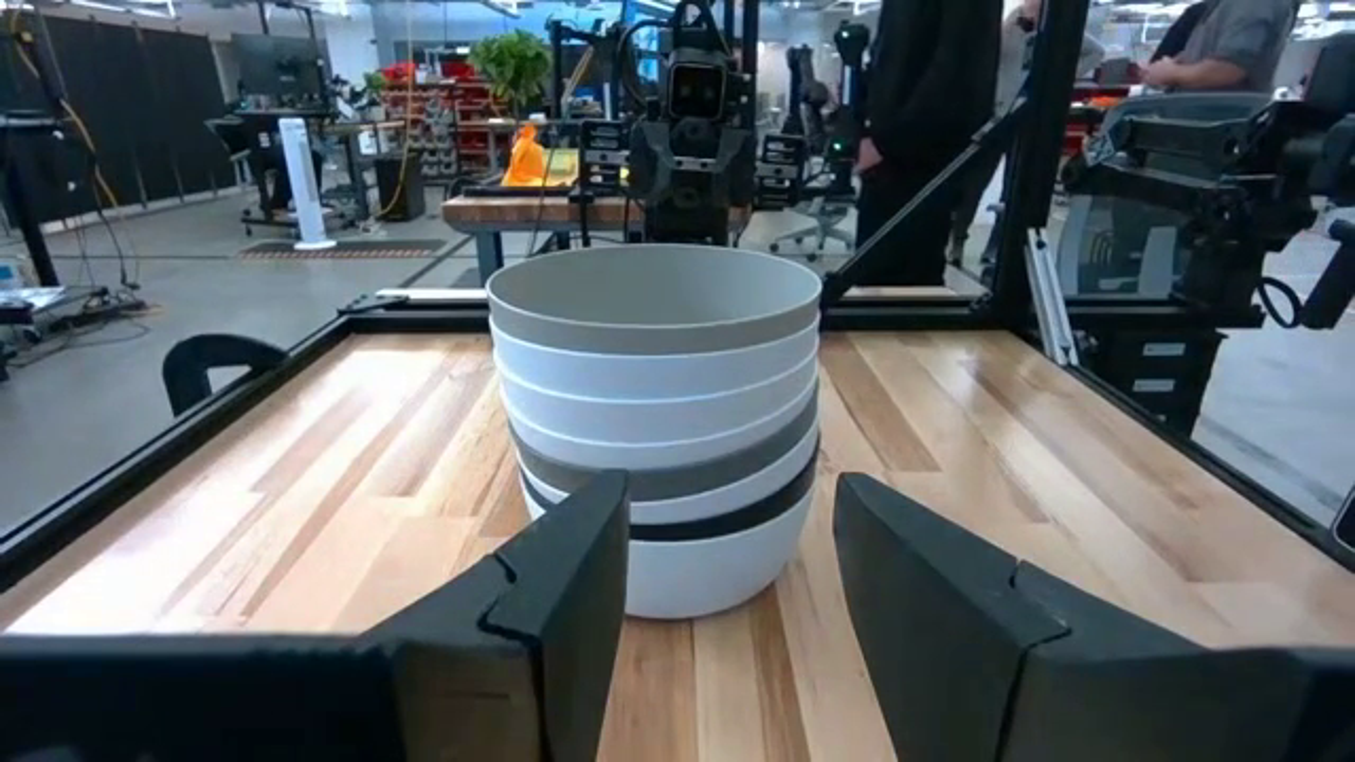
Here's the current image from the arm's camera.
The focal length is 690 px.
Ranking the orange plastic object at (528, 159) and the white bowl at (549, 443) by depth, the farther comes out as the orange plastic object.
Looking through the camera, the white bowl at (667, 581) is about 32.2 centimetres away.
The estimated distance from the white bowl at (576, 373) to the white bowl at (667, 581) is 11.3 centimetres.
